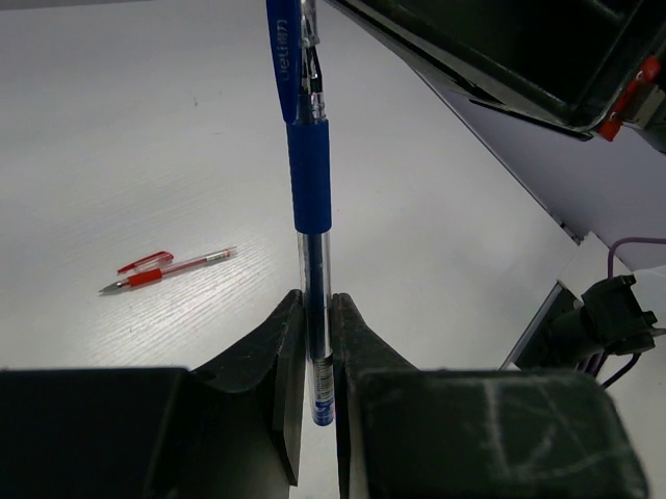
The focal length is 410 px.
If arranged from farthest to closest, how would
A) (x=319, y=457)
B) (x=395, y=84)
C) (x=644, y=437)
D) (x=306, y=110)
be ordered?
(x=395, y=84)
(x=644, y=437)
(x=319, y=457)
(x=306, y=110)

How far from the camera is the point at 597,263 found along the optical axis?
71.7cm

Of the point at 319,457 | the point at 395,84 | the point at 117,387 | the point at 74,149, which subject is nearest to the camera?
the point at 117,387

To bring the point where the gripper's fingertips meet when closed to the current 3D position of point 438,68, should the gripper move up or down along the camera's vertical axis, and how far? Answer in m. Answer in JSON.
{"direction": "up", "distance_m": 0.069}

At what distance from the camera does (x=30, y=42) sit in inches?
17.98

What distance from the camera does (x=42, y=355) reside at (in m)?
0.321

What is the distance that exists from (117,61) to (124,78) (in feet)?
0.093

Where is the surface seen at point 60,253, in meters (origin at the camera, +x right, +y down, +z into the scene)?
(-0.248, -0.002, 0.363)

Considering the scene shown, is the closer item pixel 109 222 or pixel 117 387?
pixel 117 387

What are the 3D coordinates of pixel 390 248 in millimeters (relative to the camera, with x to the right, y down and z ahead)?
(72, -9, 535)

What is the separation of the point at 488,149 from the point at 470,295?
0.346 m

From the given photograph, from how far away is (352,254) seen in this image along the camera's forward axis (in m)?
0.504

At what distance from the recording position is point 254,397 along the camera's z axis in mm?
59

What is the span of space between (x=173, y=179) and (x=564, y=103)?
0.425m

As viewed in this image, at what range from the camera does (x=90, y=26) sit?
0.504 metres

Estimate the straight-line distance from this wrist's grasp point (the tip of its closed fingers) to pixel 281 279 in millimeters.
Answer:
301

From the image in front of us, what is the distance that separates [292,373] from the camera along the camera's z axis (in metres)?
0.100

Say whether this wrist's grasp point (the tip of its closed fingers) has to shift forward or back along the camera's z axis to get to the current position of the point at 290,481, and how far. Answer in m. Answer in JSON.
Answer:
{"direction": "back", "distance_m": 0.049}

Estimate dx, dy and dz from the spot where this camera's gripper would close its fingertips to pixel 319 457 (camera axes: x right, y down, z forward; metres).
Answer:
(-0.009, 0.170, 0.223)

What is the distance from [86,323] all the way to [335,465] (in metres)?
0.254

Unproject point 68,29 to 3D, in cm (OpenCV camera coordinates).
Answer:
(-32.4, -27.3, 48.7)

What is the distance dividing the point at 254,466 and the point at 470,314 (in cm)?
51.2

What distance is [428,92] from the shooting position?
768 mm

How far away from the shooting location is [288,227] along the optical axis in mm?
483

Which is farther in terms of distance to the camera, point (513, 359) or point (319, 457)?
point (513, 359)

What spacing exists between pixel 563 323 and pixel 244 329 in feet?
1.406
